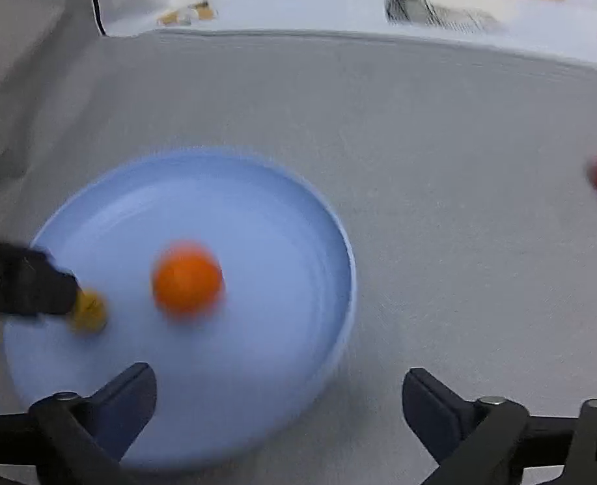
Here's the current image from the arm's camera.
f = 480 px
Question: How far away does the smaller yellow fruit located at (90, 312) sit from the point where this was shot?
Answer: 9.4 inches

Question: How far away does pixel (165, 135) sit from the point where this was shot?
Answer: 14.2 inches

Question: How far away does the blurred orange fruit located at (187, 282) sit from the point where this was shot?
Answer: 9.5 inches

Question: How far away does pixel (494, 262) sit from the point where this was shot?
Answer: 10.6 inches

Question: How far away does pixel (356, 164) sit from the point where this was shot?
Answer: 12.8 inches

